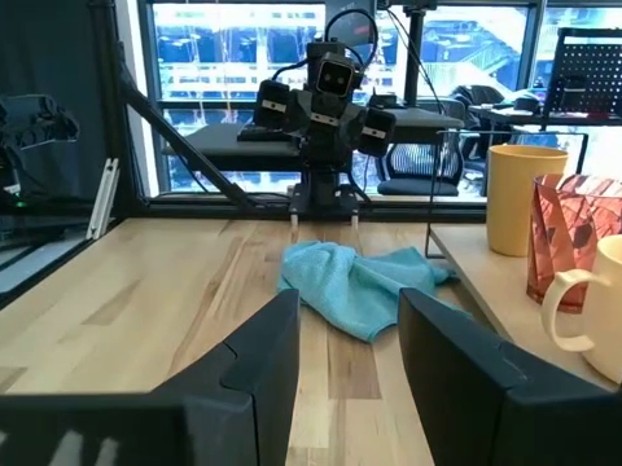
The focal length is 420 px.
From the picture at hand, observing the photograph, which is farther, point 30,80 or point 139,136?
point 30,80

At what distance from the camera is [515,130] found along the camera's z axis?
222.3cm

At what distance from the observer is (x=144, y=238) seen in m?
0.666

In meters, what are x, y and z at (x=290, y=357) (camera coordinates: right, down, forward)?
(-0.004, 0.026, 0.086)

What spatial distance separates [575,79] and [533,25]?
1.730 metres

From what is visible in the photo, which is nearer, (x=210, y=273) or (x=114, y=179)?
(x=210, y=273)

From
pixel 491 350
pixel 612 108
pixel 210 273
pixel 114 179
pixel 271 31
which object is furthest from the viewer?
pixel 271 31

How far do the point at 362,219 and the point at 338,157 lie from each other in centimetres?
12.3

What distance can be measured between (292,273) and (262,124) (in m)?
0.221

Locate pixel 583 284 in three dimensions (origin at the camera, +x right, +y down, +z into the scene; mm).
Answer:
(245, 46, 372)

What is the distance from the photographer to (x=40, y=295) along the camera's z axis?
48.9cm

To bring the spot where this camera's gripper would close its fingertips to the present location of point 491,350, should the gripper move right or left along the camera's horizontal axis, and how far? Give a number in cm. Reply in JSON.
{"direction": "right", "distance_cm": 2.0}

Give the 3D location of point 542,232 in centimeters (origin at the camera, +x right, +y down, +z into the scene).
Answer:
(21.2, -0.1, 38.1)

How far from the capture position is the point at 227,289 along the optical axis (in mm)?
513

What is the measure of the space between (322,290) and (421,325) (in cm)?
37.6

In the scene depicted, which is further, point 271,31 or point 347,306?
point 271,31

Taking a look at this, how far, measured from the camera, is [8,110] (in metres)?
0.763

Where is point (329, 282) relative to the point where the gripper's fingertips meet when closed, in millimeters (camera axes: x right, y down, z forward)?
(10, 37, 356)

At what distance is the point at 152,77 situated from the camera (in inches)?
133.03

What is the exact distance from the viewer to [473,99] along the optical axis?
10.317 feet

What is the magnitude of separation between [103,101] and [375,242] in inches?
19.59

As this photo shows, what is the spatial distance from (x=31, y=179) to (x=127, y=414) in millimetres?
942

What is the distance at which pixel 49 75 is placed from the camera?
2.671 m

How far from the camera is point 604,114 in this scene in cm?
208.4

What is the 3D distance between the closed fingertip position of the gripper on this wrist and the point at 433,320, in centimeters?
2.9

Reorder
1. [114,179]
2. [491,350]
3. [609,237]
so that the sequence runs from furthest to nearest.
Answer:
[114,179]
[609,237]
[491,350]

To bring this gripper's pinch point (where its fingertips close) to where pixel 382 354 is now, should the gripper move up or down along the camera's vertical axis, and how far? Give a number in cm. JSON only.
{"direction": "down", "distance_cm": 9.7}
